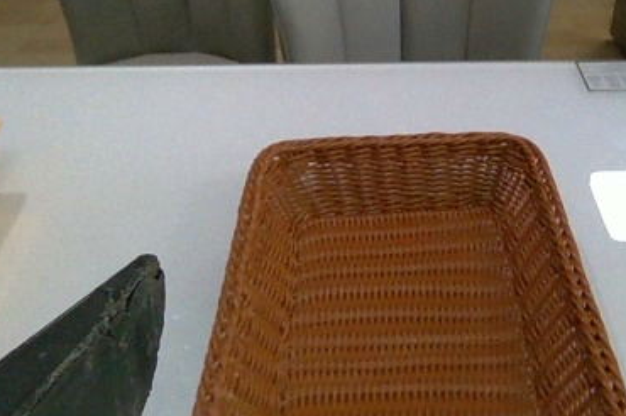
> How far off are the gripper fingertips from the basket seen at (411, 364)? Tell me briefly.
Around 39.5 cm to the basket seen at (411, 364).
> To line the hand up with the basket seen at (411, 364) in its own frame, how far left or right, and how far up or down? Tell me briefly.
Shift 0.8 cm right and 30.9 cm down.
